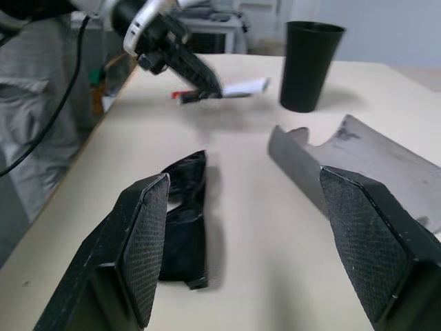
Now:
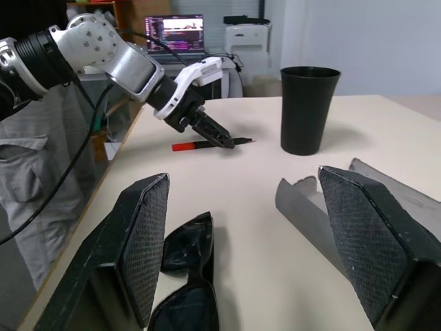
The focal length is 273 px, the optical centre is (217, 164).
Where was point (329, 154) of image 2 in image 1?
[325, 112]
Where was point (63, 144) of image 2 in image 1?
[62, 89]
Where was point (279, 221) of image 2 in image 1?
[269, 165]
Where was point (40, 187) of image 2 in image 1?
[39, 131]
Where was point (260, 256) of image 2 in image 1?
[248, 193]
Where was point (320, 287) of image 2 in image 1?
[299, 220]
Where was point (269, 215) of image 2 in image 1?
[261, 160]
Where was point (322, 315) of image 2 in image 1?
[298, 241]
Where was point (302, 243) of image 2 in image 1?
[288, 185]
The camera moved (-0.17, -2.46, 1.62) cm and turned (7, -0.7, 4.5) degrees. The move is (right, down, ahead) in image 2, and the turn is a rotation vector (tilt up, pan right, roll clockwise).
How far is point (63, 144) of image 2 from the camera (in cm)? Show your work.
In image 1: (62, 89)
Lens distortion: small
Without the rotation = (62, 89) rotated by (-7, 0.7, -4.5) degrees = (66, 136)
Shift in y = 136 - 144 = -8 px, too small to triangulate
Depth ≈ 75.8 cm
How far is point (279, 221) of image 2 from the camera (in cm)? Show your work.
In image 1: (269, 165)
Lens distortion: small
Without the rotation = (269, 165) rotated by (-7, 0.7, -4.5) degrees = (274, 194)
Shift in y = 194 - 221 = -27 px
Pixels from centre = 194 - 164 = 30 px
Depth = (focal length · move down - pixels from centre · move ahead) / shift = (273 · (-2.46) - 30 · 1.62) / (-27) = (-671.58 - 48.6) / (-27) = -720.18 / (-27) = 26.7 cm
